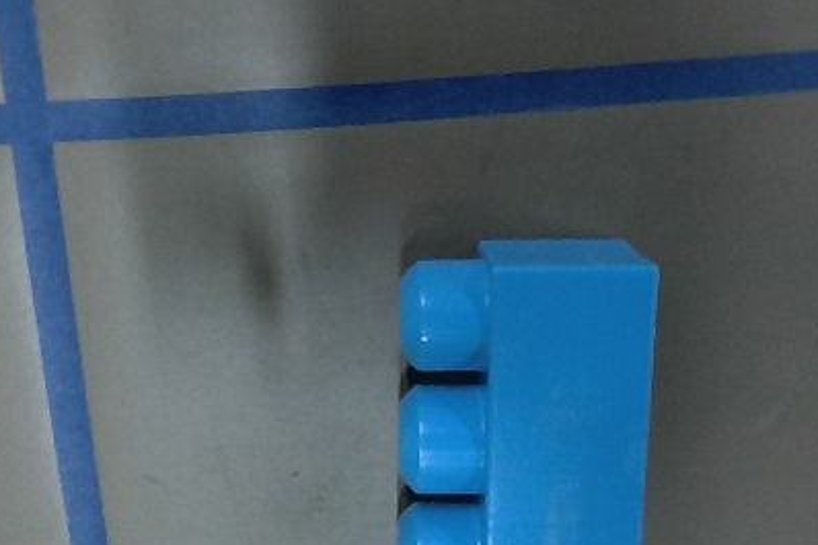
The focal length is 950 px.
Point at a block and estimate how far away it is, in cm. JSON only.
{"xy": [521, 457], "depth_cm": 19.4}
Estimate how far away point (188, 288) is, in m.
0.224
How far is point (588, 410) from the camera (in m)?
0.192
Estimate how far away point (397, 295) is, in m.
0.226
